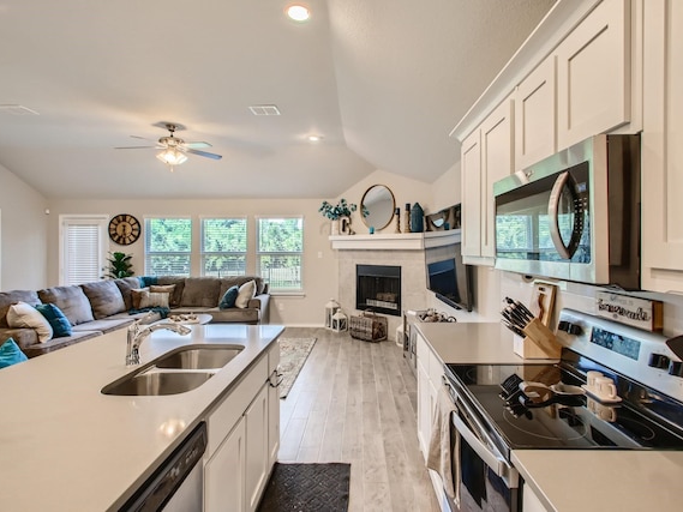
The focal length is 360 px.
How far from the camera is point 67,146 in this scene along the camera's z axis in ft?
18.6

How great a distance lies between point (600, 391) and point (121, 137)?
232 inches

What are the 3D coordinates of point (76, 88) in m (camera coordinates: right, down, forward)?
(-2.51, -1.59, 3.53)

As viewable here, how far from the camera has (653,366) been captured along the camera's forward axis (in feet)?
3.67

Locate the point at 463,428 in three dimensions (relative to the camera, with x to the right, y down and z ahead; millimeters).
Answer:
(432, 607, 1251)

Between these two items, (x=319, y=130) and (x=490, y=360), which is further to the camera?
(x=319, y=130)

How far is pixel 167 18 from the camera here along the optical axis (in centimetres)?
243

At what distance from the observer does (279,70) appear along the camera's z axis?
310 centimetres

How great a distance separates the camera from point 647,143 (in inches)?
33.5

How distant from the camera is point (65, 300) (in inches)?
185

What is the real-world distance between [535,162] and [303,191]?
5.52 metres

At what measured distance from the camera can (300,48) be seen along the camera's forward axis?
2.78 m

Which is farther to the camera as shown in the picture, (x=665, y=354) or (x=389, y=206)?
(x=389, y=206)

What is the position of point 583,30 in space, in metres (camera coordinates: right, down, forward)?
(0.73, -0.68, 1.06)

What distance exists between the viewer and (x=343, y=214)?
634 centimetres

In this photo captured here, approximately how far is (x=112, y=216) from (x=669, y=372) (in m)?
8.19

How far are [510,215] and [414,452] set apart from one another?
1.87m

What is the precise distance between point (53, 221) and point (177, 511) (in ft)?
26.6

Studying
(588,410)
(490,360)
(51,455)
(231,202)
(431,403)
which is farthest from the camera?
(231,202)

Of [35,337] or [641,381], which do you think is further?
[35,337]

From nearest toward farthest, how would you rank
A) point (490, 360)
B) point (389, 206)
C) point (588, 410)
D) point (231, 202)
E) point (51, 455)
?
point (51, 455), point (588, 410), point (490, 360), point (389, 206), point (231, 202)

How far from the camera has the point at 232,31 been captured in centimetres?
257

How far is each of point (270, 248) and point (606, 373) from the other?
6.10 meters
